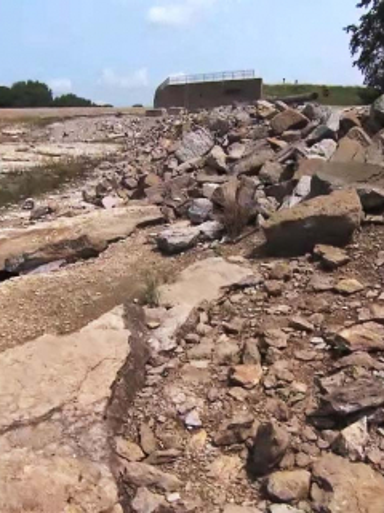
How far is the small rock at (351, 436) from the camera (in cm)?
294.7
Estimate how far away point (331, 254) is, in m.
4.55
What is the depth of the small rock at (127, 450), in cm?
314.6
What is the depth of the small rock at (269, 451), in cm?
293.6
